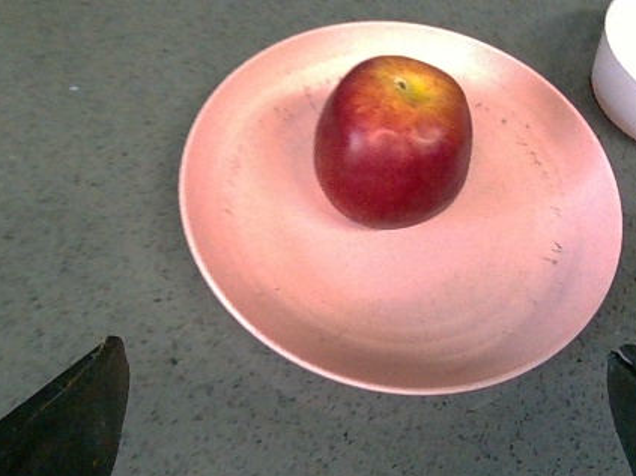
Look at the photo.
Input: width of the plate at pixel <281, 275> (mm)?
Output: 220mm
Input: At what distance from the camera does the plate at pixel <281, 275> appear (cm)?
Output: 30.3cm
